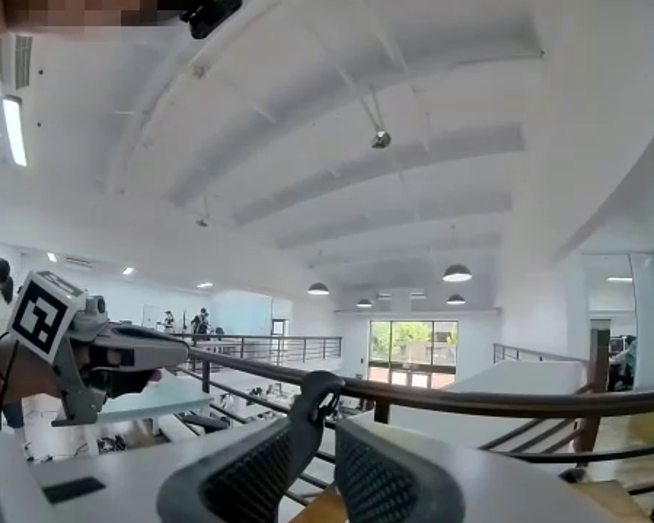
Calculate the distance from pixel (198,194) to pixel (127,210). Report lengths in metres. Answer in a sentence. I get 1.62m.
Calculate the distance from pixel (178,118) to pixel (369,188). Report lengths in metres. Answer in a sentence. I get 3.03m.
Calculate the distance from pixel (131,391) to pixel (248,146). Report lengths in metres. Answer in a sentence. I get 3.24m.
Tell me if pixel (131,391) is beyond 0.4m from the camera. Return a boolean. False
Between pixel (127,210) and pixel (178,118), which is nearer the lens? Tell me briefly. Should be pixel (178,118).
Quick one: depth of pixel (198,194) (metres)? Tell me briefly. Roughly 3.51m from the viewpoint.
